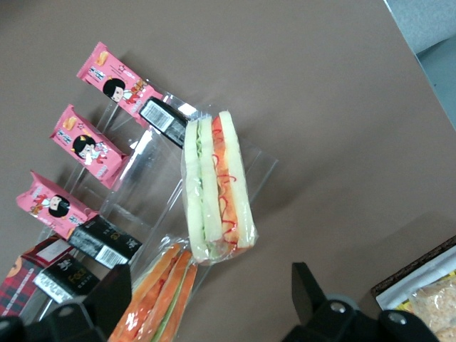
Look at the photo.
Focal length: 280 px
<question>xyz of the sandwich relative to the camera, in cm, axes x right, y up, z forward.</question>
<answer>(-1.1, -1.4, 23.0)</answer>
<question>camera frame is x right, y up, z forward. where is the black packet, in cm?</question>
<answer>(-7.2, 5.4, 29.9)</answer>
